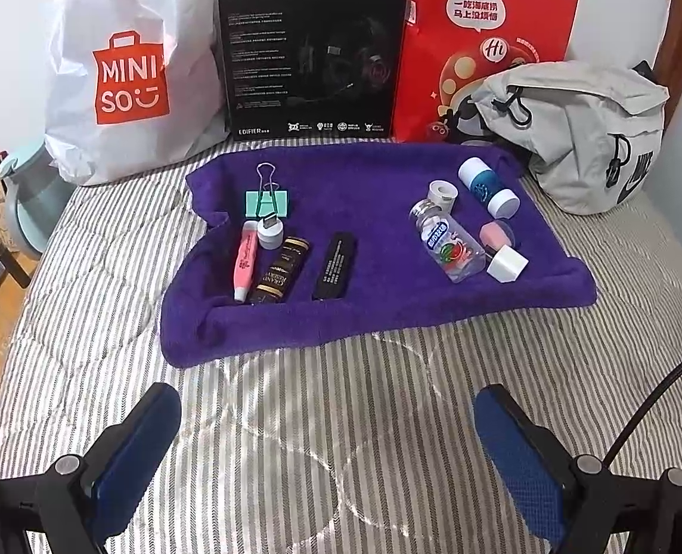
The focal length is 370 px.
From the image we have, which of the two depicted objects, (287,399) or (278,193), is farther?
(278,193)

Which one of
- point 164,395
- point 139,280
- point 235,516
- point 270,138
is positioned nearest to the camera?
point 164,395

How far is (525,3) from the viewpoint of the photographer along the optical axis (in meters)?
0.301

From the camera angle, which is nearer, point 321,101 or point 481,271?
point 481,271

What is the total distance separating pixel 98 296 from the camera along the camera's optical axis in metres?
0.295

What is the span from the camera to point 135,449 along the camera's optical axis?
0.075 metres

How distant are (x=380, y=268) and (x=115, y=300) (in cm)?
24.7

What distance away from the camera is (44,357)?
249 mm

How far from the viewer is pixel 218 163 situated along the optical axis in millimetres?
360

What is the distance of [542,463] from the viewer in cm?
6.8

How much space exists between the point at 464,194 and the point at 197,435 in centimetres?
36.0

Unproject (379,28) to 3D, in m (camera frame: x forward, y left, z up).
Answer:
(0.346, -0.046, 0.284)

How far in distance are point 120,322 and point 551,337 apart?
0.386m

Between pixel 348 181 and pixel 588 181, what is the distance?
286 mm

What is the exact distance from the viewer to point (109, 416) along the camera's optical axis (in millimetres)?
227

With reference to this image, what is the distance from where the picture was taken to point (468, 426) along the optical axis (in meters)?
0.241

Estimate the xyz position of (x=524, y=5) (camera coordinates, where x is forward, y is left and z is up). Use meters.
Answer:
(0.303, -0.220, 0.321)

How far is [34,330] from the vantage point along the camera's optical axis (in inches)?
10.42

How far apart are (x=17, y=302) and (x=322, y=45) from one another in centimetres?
65.6

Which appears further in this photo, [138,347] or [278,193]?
[278,193]

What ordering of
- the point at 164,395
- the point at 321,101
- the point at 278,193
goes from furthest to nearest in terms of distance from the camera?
the point at 321,101 → the point at 278,193 → the point at 164,395

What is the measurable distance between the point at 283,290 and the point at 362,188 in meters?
0.160

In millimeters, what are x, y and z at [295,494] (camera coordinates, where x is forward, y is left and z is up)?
(207, 28, -141)
